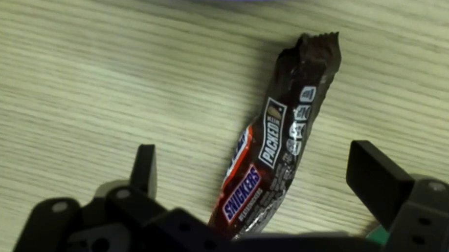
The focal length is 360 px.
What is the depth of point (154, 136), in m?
0.201
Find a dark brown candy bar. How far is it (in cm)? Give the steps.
Location: (274, 137)
Endpoints: (251, 122), (305, 144)
Apparent size = sqrt((305 - 251)^2 + (144 - 122)^2) = 58 px
Real size ≈ 2.8 cm
Distance from the camera = focal length * real size / apparent size = 360 * 2.8 / 58 = 17.4 cm
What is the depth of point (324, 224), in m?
0.214
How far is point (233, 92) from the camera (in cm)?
18.8
